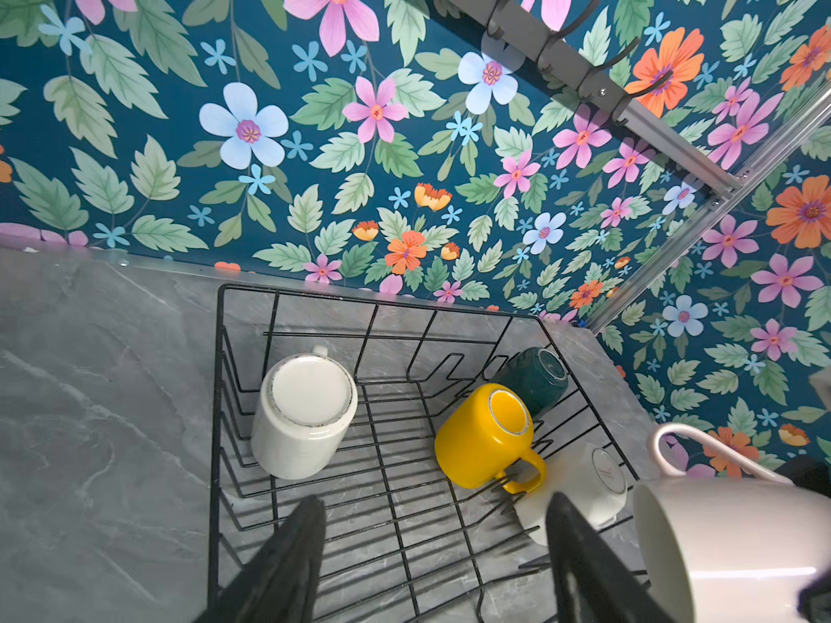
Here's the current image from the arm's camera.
How much reach is still needed along the approach axis to get level with the yellow mug seen at column 487, row 433?
[A] 20.3 centimeters [B] 39.0 centimeters
[A]
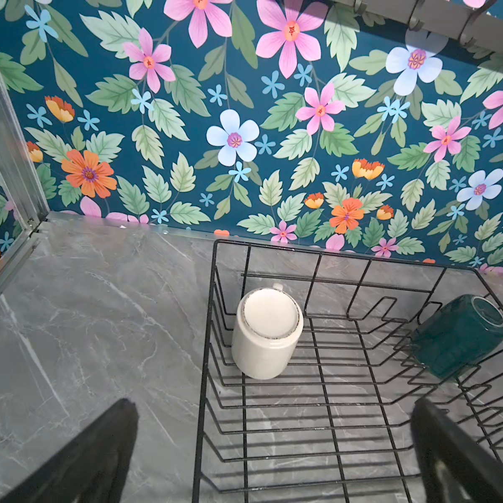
How much reach is still needed along the approach axis to get level with the cream mug seen at column 267, row 329?
[A] 11.9 centimeters [B] 19.2 centimeters [C] 30.8 centimeters
[B]
